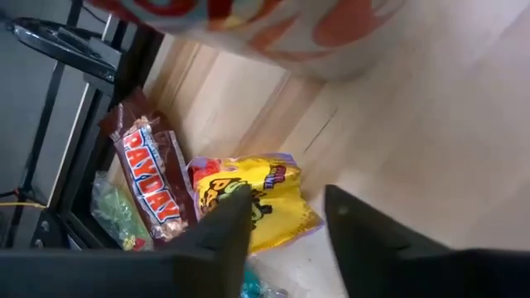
If the brown-and-red bar located at [149, 179] were slid left in the camera's view with the gripper held still, would the two get closer? -> no
If the brown-and-red bar located at [149, 179] were moved to exactly where the yellow candy packet located at [264, 194] is, would it look smaller in the photo? -> no
Suppose both were swapped for identical balls at the same spots. Which ball would appear larger, the yellow candy packet located at [264, 194] or the brown-and-red bar located at [149, 179]? -> the yellow candy packet
Between the claim that the brown-and-red bar located at [149, 179] is further left than the yellow candy packet located at [264, 194] and the claim that the yellow candy packet located at [264, 194] is further left than the brown-and-red bar located at [149, 179], which is mistaken, the second claim or the first claim? -> the second claim
